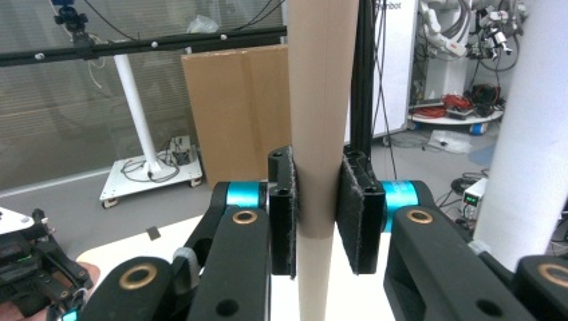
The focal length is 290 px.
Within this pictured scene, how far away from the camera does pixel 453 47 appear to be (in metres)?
2.438

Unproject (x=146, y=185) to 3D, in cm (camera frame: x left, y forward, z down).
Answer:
(95.2, 201.2, 17.5)

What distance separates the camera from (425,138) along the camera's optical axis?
2.588 metres

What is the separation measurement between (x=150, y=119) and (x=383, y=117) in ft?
6.278

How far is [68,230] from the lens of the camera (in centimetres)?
174.7

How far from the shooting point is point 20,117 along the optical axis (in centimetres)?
210.3

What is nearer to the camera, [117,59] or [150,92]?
[117,59]

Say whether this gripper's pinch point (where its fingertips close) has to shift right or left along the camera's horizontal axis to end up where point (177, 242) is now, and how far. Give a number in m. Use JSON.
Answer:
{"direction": "left", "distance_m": 0.224}

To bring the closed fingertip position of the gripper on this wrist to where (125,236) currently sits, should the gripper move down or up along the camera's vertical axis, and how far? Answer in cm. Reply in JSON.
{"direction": "down", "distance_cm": 43.0}

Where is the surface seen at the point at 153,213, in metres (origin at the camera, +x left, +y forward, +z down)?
(0.828, 1.838, 0.338)

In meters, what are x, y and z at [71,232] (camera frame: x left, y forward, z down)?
(1.277, 1.736, 0.434)

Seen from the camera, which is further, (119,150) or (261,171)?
(119,150)

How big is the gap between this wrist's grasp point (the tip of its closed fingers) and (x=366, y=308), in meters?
0.374

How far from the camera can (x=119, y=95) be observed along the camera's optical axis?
230.0cm

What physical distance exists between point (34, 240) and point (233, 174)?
5.964 feet

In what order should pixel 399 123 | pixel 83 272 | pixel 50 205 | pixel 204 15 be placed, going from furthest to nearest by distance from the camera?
pixel 399 123 → pixel 204 15 → pixel 50 205 → pixel 83 272

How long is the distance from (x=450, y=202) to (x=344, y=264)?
151.6 cm

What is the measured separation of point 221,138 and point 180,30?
3.351 ft

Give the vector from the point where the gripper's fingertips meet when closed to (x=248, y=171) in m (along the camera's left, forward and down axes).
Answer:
(0.266, 1.995, 0.079)

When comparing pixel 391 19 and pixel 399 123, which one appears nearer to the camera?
pixel 391 19

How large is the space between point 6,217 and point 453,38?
118.58 inches

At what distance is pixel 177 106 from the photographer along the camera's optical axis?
2446mm

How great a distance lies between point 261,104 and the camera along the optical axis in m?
1.940

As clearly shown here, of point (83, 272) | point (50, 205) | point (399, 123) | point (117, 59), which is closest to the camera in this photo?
point (83, 272)

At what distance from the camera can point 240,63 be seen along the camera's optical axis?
5.911 ft

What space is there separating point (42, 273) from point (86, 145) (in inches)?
97.37

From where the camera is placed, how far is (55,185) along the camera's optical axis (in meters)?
2.309
